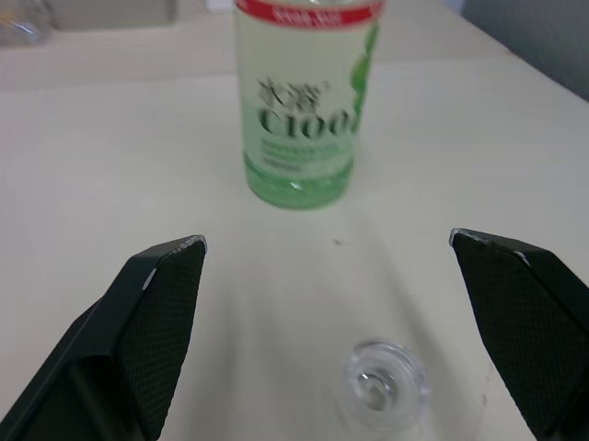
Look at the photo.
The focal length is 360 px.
### Tell me the distance from the viewpoint to the surface at (x=179, y=352). Use centimeters.
7.9

### Which is further off, the surface at (x=347, y=211) or the surface at (x=334, y=390)?
surface at (x=347, y=211)

### Tell me whether the surface at (x=537, y=309) is closer to the camera than the surface at (x=262, y=111). Write 1 for yes and 0 for no.
1

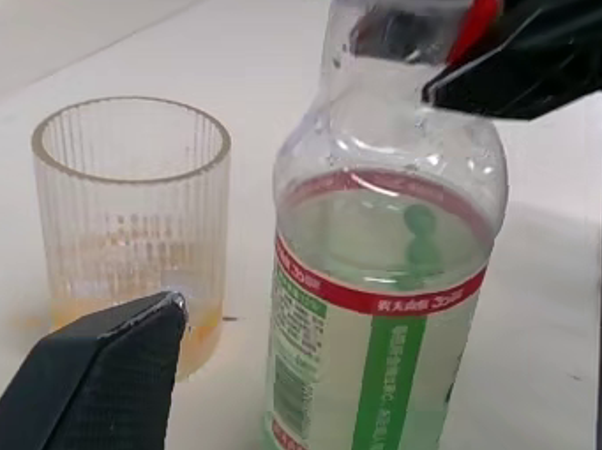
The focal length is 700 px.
### Tell me the distance from the viewpoint to the surface at (x=380, y=53). Use centimeters.
15.9

### Which is further off, the surface at (x=152, y=440) or the surface at (x=572, y=67)?
surface at (x=572, y=67)

### Tell me whether the surface at (x=509, y=112) is closer to the camera than the surface at (x=66, y=334). Write 1 for yes and 0 for no.
0

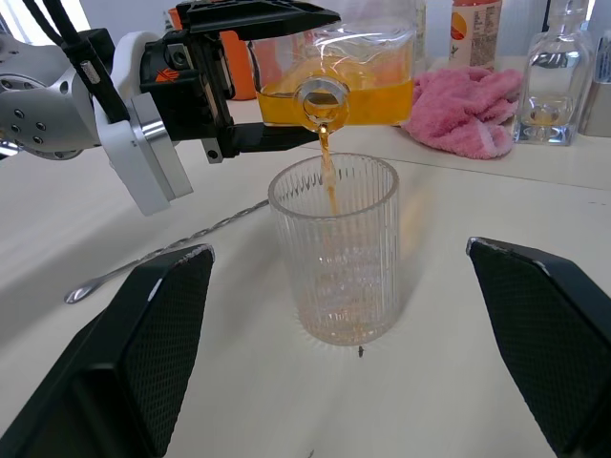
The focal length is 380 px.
### Tell me the distance from the viewpoint to the thin orange stream @ (x=329, y=167). Use centimeters.
22.5

### Which is further off, the pink cloth @ (x=468, y=106) or the surface at (x=219, y=315)?
pink cloth @ (x=468, y=106)

### Tell me whether the surface at (x=106, y=98) is closer to the camera than the surface at (x=108, y=47). Write 1 for yes and 0 for no.
1

